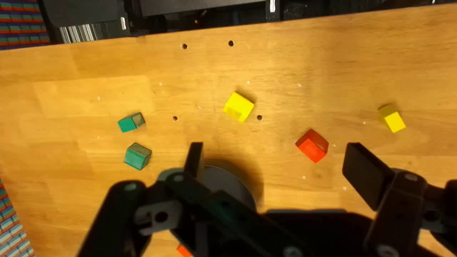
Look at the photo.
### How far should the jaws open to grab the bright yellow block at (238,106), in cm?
I'd say 4.0 cm.

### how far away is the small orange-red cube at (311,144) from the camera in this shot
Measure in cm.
Somewhere near 41.6 cm.

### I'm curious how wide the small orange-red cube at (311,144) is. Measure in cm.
Probably around 4.6 cm.

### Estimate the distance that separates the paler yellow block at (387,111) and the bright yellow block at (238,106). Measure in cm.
Around 22.0 cm.

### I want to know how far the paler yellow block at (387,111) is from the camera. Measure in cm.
38.3 cm from the camera.

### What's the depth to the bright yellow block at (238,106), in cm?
41.8 cm from the camera.

